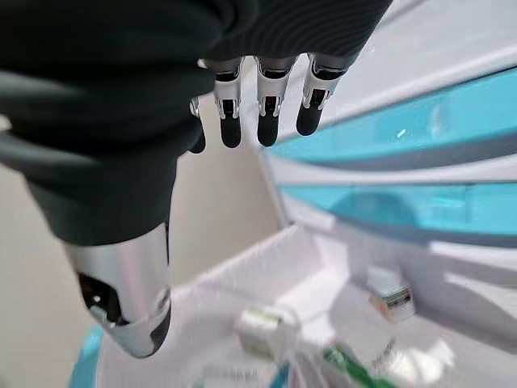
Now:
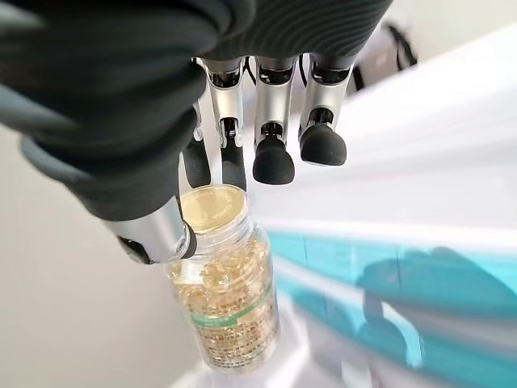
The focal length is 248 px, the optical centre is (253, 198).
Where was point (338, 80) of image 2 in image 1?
on the gripper
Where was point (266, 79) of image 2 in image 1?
on the gripper
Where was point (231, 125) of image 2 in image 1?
on the gripper
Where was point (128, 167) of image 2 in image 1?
on the gripper
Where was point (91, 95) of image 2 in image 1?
on the gripper
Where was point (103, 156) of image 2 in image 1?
on the gripper
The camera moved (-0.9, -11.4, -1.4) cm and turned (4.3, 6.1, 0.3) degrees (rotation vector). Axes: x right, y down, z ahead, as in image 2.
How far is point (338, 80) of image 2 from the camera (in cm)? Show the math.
In image 1: it moves with the camera, so can't triangulate
Estimated depth ≈ 10.6 cm
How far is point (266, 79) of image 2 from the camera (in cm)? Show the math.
In image 1: it moves with the camera, so can't triangulate
Estimated depth ≈ 11.2 cm
